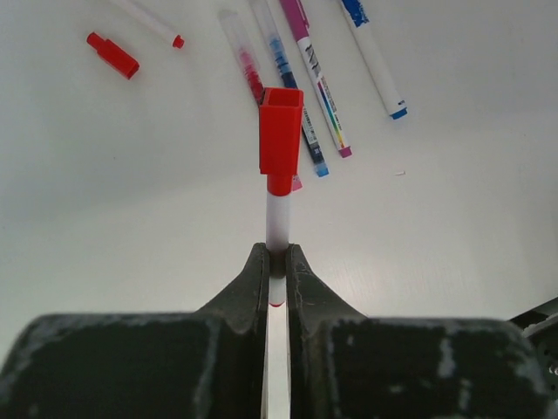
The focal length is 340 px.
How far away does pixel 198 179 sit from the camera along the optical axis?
0.258m

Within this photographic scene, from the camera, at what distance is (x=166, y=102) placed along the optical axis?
24.9 cm

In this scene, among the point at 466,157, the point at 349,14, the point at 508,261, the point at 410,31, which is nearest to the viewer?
the point at 349,14

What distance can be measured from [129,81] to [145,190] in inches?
3.10

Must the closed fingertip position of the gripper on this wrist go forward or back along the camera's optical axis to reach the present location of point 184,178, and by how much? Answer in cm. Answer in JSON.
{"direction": "forward", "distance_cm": 10.6}

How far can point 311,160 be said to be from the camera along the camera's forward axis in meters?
0.279

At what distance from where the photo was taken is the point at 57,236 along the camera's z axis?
0.236m

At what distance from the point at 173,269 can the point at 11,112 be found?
152 mm

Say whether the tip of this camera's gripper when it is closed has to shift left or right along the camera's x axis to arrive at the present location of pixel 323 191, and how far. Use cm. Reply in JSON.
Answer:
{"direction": "right", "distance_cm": 3.7}

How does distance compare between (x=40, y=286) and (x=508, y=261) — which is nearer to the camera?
(x=40, y=286)

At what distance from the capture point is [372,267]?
0.983ft

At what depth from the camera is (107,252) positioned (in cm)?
24.5

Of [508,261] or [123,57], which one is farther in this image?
[508,261]

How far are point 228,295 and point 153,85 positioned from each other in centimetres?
20.9

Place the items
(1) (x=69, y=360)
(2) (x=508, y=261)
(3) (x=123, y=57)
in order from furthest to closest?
(2) (x=508, y=261), (3) (x=123, y=57), (1) (x=69, y=360)

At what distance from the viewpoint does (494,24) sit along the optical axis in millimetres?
317

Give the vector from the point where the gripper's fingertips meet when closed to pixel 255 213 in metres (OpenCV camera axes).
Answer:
(-0.019, -0.016, 0.121)

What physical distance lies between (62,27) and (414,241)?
32.2 cm

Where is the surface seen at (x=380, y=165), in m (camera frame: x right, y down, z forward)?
(0.086, -0.039, 0.296)

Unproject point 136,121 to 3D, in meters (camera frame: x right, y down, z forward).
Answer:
(-0.105, -0.064, 0.245)

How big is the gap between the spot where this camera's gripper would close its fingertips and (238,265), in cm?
12.7

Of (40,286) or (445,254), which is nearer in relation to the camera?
(40,286)

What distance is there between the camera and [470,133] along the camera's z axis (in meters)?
0.317

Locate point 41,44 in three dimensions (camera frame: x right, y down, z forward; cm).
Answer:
(-16.3, -11.2, 22.7)

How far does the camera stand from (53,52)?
0.752 feet

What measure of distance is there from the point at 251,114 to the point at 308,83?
54mm

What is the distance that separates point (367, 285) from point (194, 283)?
0.486ft
